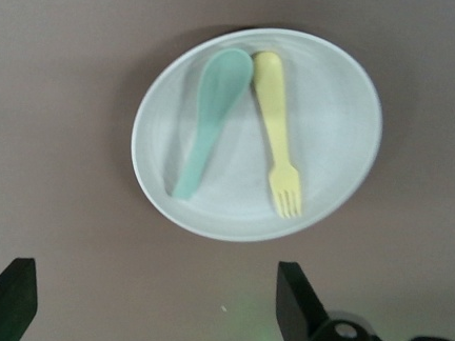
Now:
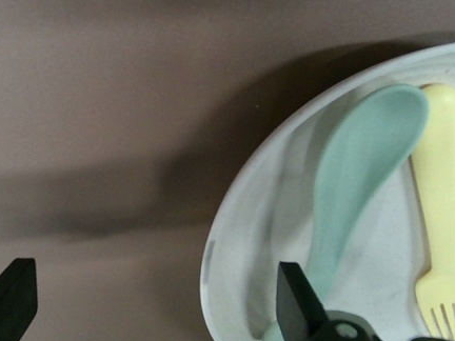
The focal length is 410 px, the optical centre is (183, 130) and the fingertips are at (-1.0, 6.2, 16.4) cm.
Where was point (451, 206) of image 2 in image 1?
[280, 125]
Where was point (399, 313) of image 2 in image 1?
[261, 195]
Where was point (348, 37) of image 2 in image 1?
[215, 17]
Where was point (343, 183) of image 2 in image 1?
[210, 103]
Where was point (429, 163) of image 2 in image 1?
[264, 97]
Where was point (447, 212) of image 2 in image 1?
[278, 128]
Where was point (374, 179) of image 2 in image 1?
[227, 102]
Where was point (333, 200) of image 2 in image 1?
[205, 112]
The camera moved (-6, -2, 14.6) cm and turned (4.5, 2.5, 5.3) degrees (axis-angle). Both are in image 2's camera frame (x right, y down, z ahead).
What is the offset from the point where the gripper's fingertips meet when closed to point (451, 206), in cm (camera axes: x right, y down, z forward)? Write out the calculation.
Same point in image 1: (280, 125)
Lens distortion: small
Corrected for the turn = (280, 125) rotated by (-4.5, -2.5, -5.3) degrees = (262, 149)
Disparity in x = 262 - 451 = -189 px
Pixels from centre = 262 - 183 = 79 px
Depth = (focal length * move right - pixels from centre * move ahead) / disparity = (410 * (-6) - 79 * 14.6) / (-189) = (-2460 - 1153.4) / (-189) = -3613.4 / (-189) = 19.1 cm
Right of the camera = (x - centre x) * depth / focal length = (451 - 183) * 19.1 / 410 = 12.5 cm
Down from the camera = (y - centre y) * depth / focal length = (206 - 130) * 19.1 / 410 = 3.5 cm
From the fingertips = (right, down, depth) - fingertips = (12.5, 3.5, 19.1) - (-1.0, 6.2, 16.4) = (13.5, -2.7, 2.7) cm
Between the fingers? no
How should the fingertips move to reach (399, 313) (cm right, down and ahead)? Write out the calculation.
Same point in image 1: (261, 195)
Lens distortion: small
Corrected for the turn = (261, 195) rotated by (-4.5, -2.5, -5.3) degrees = (251, 221)
Disparity in x = 251 - 399 = -148 px
Pixels from centre = 251 - 183 = 68 px
Depth = (focal length * move right - pixels from centre * move ahead) / disparity = (410 * (-6) - 68 * 14.6) / (-148) = (-2460 - 992.8) / (-148) = -3452.8 / (-148) = 23.3 cm
Right of the camera ≈ 12.5 cm
Down from the camera ≈ 10.5 cm
From the fingertips = (right, down, depth) - fingertips = (12.5, 10.5, 23.3) - (-1.0, 6.2, 16.4) = (13.5, 4.3, 6.9) cm
Between the fingers? no
